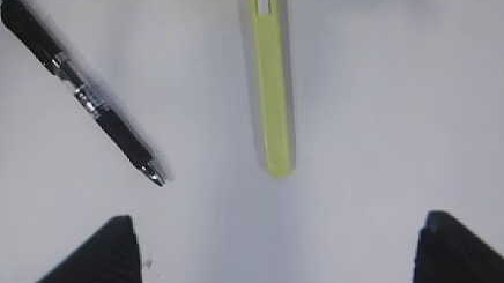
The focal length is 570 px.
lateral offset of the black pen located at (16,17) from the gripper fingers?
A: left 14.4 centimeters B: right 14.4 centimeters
A
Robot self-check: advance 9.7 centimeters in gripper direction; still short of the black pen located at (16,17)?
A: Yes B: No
A
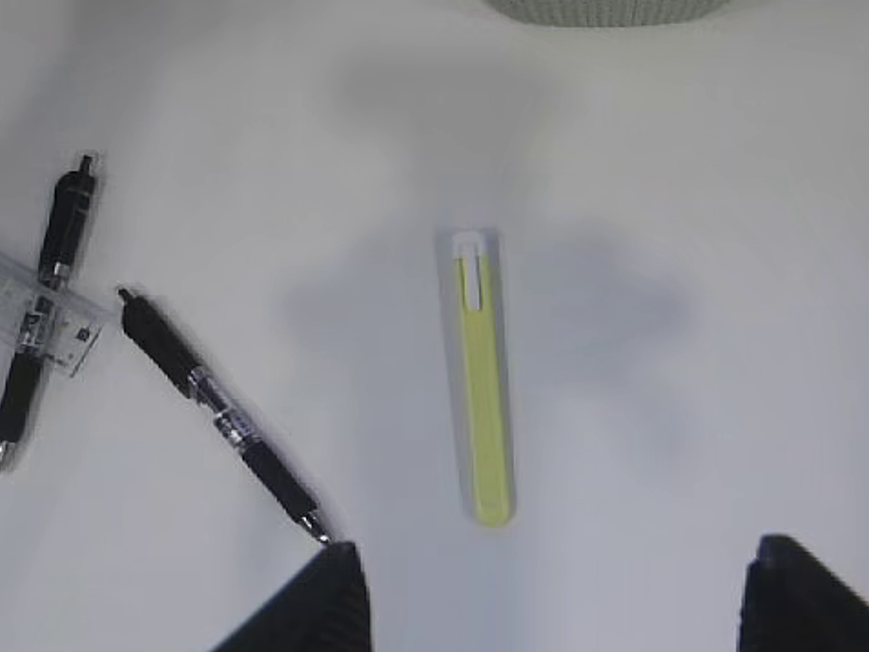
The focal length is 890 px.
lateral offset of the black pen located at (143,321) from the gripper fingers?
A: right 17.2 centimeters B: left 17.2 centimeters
B
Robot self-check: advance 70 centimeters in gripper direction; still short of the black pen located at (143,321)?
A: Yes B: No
B
